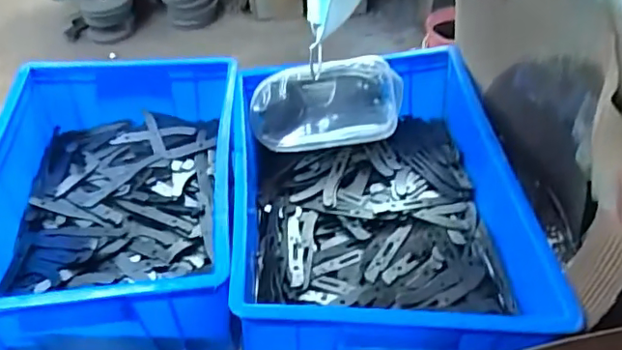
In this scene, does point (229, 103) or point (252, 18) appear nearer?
point (229, 103)

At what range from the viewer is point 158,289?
1.628 feet

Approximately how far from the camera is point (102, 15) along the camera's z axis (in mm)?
2109

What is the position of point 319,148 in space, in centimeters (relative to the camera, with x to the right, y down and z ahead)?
(1.0, -3.6, 75.9)

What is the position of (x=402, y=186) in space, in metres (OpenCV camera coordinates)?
(0.111, 0.014, 0.693)

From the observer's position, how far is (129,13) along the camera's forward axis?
6.882 ft

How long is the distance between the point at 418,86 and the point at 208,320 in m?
0.441

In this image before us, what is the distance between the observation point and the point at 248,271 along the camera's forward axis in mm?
613

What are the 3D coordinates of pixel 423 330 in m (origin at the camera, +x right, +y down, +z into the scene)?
(0.095, 0.132, 0.479)

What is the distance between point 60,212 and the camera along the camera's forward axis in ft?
2.254

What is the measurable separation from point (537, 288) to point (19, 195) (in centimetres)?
60.0

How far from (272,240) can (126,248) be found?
0.174 meters

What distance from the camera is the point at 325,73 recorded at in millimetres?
744

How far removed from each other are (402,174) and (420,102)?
14.5cm

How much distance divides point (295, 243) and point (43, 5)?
2.069 metres

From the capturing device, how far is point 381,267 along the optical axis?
0.612 metres

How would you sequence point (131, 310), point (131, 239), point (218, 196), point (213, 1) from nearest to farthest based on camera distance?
point (131, 310)
point (131, 239)
point (218, 196)
point (213, 1)

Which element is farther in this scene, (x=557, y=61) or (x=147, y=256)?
(x=147, y=256)

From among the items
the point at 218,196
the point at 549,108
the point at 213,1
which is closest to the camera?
the point at 549,108

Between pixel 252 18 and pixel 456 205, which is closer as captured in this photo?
pixel 456 205

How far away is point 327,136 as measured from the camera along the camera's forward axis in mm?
760

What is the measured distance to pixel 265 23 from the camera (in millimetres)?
2168

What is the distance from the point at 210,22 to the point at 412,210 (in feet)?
5.628
